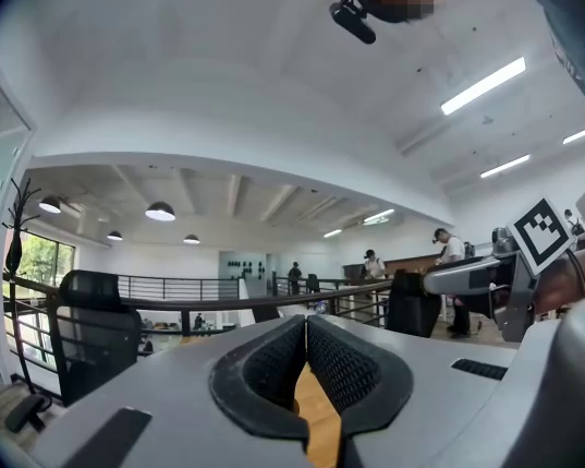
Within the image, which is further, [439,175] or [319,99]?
[439,175]

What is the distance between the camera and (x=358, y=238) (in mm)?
6427

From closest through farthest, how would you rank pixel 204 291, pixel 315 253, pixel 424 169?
pixel 424 169, pixel 204 291, pixel 315 253

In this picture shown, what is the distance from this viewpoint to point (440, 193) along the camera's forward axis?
136.28 inches

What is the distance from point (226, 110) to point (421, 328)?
2666 millimetres

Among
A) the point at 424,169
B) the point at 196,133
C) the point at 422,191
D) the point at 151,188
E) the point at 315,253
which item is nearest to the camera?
the point at 196,133

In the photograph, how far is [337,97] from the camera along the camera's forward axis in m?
2.086

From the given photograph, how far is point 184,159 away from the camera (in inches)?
50.37

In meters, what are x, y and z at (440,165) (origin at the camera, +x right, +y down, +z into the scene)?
(3.634, -1.719, 2.993)

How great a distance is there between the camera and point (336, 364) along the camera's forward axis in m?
0.072

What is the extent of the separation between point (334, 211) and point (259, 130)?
4.615m

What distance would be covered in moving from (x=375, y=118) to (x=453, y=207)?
158.94 inches

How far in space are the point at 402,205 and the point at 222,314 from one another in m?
6.129

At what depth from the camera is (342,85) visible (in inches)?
74.27

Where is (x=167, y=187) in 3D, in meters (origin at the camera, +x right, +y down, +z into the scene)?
(-3.678, -1.365, 4.107)

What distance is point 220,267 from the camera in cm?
587.7

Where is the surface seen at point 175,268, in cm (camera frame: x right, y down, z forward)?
(-428.8, 127.0, 531.1)

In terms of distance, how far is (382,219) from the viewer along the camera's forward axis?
5.172 metres

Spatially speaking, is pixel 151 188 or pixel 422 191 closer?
pixel 422 191

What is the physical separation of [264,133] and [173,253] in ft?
19.190

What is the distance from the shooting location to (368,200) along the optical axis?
219.0 cm

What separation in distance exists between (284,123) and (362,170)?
4.034ft

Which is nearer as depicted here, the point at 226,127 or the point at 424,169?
the point at 226,127
